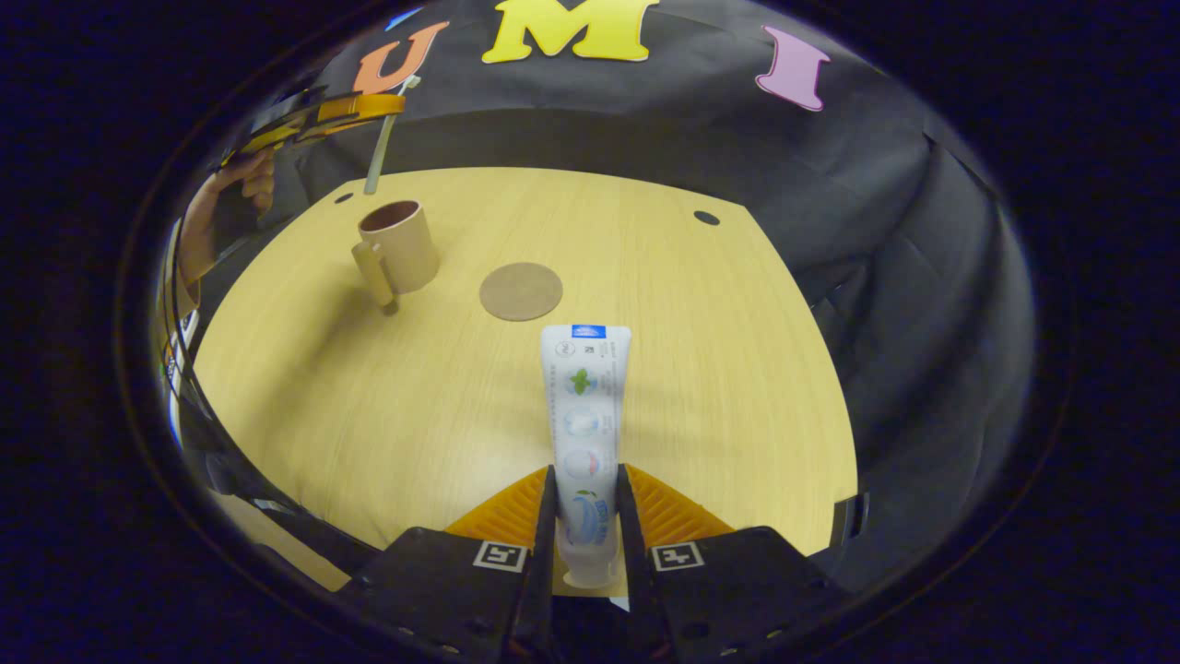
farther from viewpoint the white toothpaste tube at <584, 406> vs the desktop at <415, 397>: The desktop
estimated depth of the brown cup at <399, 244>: 24.7 centimeters
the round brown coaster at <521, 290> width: 9.6 centimeters
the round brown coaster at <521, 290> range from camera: 32.0 centimeters
